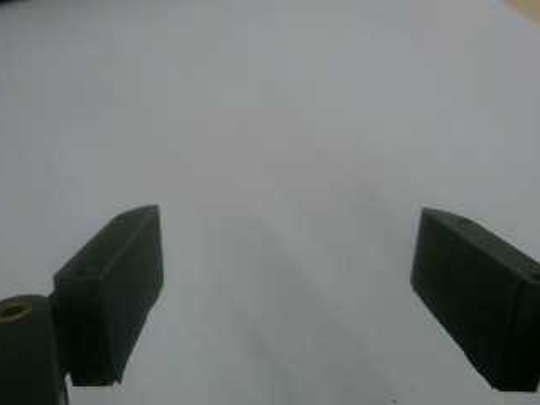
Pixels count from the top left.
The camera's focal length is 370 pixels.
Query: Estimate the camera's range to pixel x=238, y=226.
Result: About 214 millimeters.
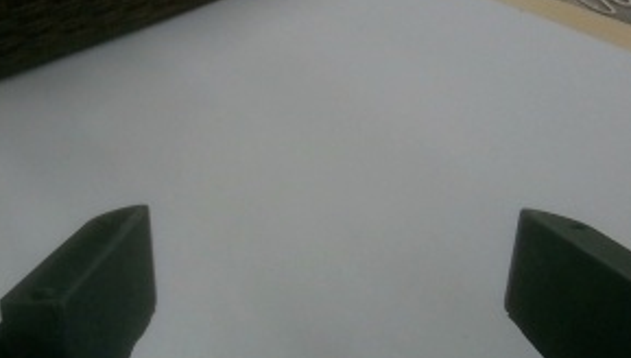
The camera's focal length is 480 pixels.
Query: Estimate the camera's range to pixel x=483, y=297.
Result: About 218 millimeters.
